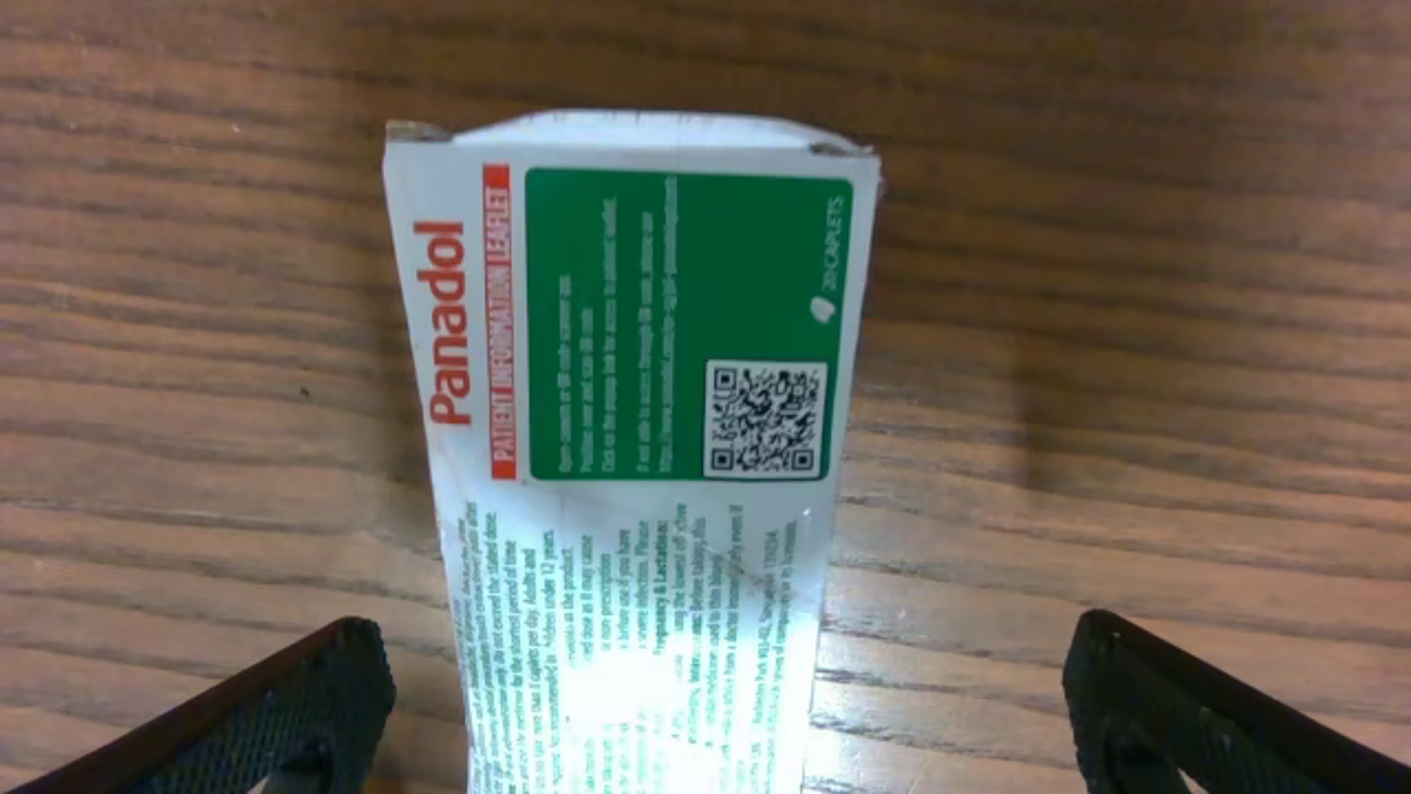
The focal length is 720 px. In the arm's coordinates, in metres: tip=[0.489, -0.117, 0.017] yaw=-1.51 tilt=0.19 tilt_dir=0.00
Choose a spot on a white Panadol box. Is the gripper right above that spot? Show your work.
White Panadol box: pixel (633, 243)
Spot straight below the gripper: (704, 652)
Gap right in the picture ≈ -0.008 m
Gap up in the picture ≈ 0.054 m
Picture right, in the arm's axes = (cos(yaw), sin(yaw)) = (cos(-1.51), sin(-1.51)) = (0.061, -0.998)
Picture up, in the arm's axes = (-sin(yaw), cos(yaw)) = (0.998, 0.061)
Move = gap right * picture right + gap up * picture up = -0.008 * (0.061, -0.998) + 0.054 * (0.998, 0.061) = (0.053, 0.011) m
Target = tip + move = (0.489, -0.117) + (0.053, 0.011) = (0.542, -0.106) m
Length of the move = sqrt(0.053^2 + 0.011^2) = 0.054 m
Lined up (within 0.02 m)? 0.054 >= 0.02, so no
